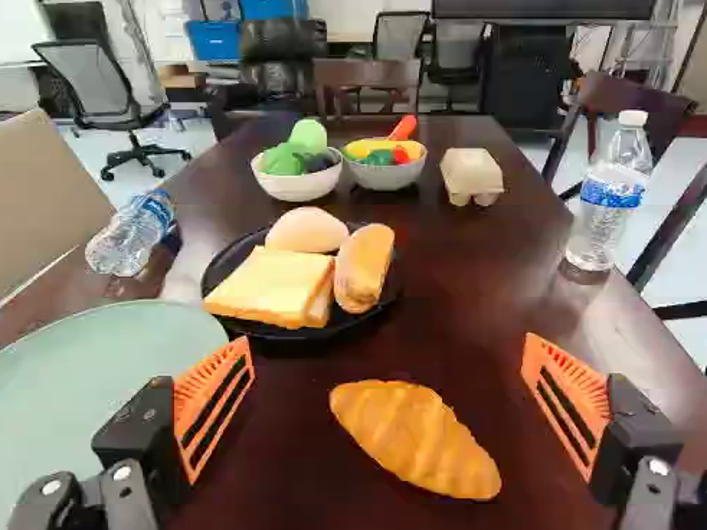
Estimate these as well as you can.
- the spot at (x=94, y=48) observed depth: 2106 mm
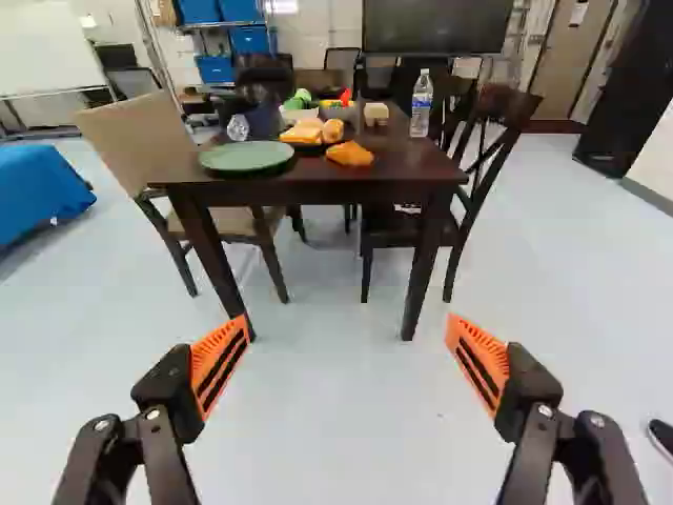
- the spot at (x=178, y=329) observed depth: 1110 mm
